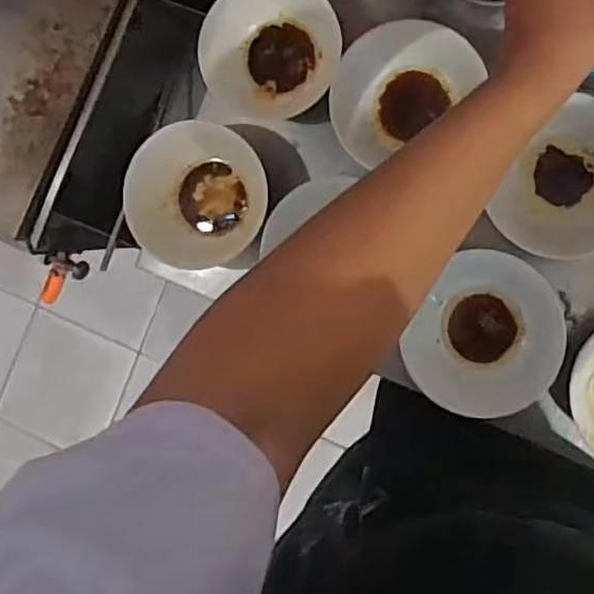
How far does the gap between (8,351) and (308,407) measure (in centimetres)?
166.0

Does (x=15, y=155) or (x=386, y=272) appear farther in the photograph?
(x=15, y=155)

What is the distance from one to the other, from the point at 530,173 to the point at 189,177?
14.53 inches

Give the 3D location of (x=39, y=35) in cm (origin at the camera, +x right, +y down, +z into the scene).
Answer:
(-29.9, -31.5, 79.1)

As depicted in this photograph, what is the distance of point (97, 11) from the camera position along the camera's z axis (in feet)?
2.500

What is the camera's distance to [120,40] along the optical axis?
787 mm

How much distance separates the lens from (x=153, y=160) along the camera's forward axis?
0.718 metres

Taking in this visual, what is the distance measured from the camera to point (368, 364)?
14.81 inches

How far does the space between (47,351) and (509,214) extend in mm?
1501

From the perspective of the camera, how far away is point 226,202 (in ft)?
2.403

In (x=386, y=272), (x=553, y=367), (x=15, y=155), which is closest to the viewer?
(x=386, y=272)

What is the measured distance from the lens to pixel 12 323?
185.3 centimetres

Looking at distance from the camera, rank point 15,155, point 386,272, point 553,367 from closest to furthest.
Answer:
point 386,272, point 553,367, point 15,155

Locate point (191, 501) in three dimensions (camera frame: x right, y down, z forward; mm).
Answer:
(-40, 82, 301)

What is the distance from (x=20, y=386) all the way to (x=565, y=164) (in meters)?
1.623

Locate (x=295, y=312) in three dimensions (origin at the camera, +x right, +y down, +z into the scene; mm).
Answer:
(2, 6, 350)

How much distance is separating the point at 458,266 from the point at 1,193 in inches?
21.32

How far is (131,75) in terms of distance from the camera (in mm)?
818

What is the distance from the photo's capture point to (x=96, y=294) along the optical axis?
1848 mm

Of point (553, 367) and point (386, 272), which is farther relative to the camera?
point (553, 367)

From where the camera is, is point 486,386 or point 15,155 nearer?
point 486,386

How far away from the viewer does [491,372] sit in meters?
0.646

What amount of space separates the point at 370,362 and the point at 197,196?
0.411 metres
